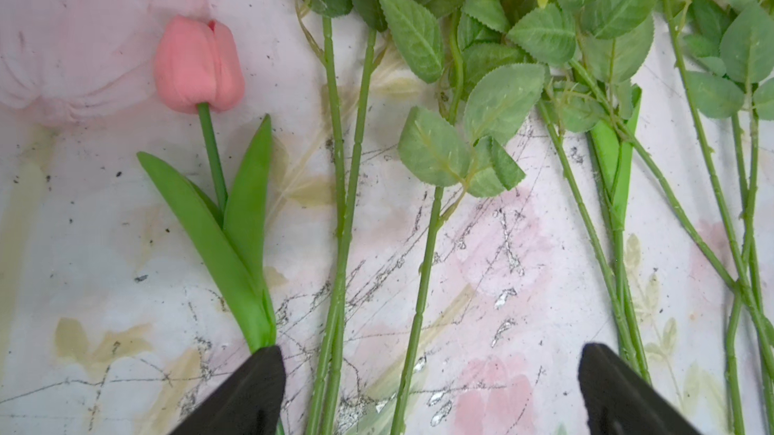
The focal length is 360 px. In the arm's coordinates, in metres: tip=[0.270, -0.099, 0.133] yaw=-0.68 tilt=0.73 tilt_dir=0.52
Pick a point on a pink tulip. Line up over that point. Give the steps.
Pink tulip: at (197, 65)
Where the gripper would land: (369, 301)
Gap right in the image ≈ -0.086 m
Gap up in the image ≈ 0.105 m
Image right, in the arm's axes = (cos(yaw), sin(yaw)) = (cos(-0.68), sin(-0.68)) = (0.778, -0.629)
Image up, in the arm's axes = (-sin(yaw), cos(yaw)) = (0.629, 0.778)
Move = gap right × image right + gap up × image up = -0.086 × (0.778, -0.629) + 0.105 × (0.629, 0.778) = (-0.001, 0.136) m
New position = tip + move = (0.270, -0.099) + (-0.001, 0.136) = (0.269, 0.037) m
Distance to move = √((-0.001)² + 0.136²) = 0.136 m
Lined up already (within 0.02 m)? 0.136 ≥ 0.02, so no
